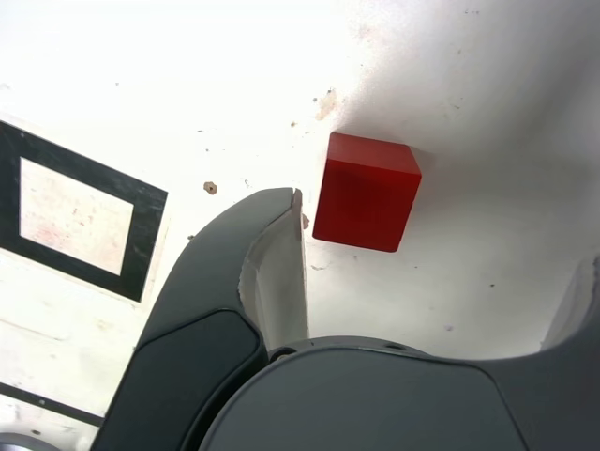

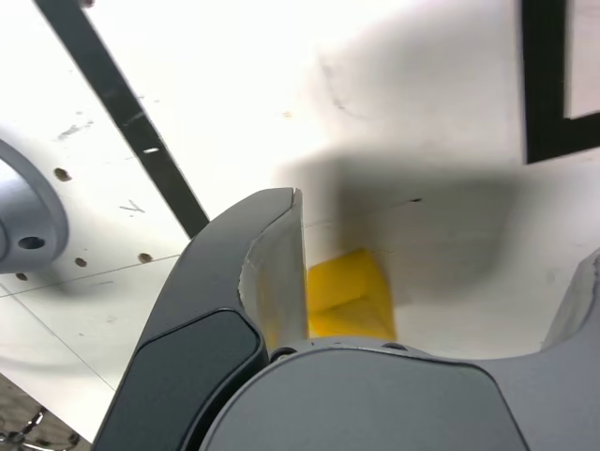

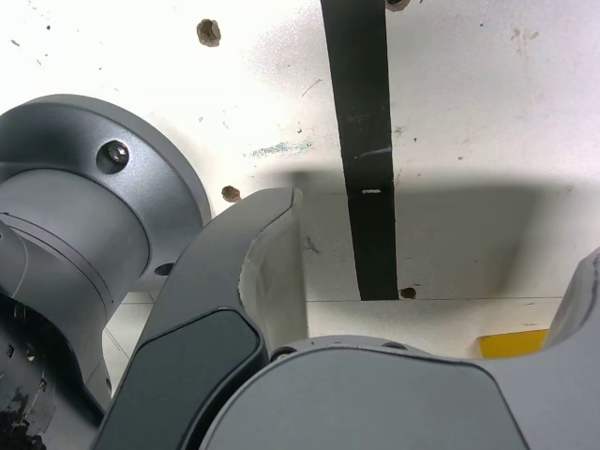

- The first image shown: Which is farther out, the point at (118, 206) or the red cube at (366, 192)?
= point at (118, 206)
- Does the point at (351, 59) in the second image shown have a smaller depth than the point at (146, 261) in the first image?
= Yes.
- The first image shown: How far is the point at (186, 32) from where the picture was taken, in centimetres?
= 16.9
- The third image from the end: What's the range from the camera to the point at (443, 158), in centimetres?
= 18.4
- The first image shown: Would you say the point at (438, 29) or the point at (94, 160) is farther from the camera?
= point at (94, 160)
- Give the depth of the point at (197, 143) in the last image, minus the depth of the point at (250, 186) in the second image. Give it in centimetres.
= -4.8
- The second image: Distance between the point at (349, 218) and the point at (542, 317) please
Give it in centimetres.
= 14.3
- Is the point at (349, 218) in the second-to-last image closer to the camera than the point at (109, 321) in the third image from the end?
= Yes.
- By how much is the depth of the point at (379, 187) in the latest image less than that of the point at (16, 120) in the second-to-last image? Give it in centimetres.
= 4.1
